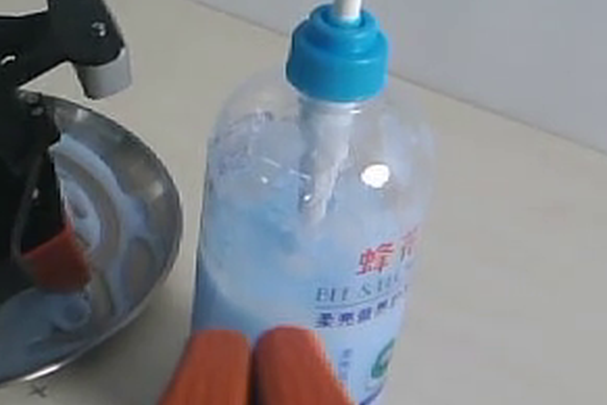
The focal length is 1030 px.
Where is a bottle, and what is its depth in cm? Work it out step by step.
Pixel: (318, 172)
Opposite edges: (219, 118), (431, 164)
Span in pixels = √((431 − 219)² + (164 − 118)²) = 217 px
Real span ≈ 8.3 cm
Distance = focal length × real span / span in pixels = 1030 × 8.3 / 217 = 39.4 cm
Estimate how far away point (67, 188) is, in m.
0.619
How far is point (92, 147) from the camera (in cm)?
64.6
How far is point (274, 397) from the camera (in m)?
0.099
